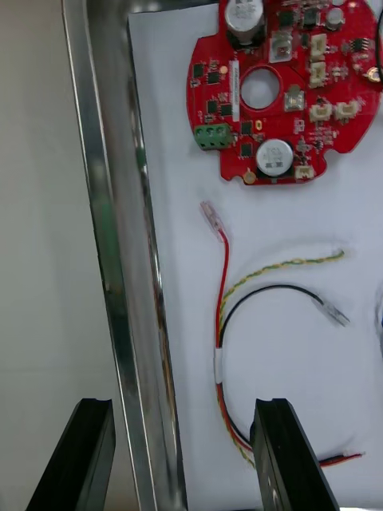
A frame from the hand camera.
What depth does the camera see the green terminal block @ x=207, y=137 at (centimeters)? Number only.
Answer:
15.2
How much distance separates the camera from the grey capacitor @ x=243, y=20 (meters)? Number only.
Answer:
0.134
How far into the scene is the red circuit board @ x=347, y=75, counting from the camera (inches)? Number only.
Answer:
5.5
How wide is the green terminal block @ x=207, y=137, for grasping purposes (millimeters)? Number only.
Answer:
11
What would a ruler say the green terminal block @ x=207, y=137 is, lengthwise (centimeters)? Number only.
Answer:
1.8
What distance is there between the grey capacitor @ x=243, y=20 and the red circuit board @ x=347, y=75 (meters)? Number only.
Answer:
0.052
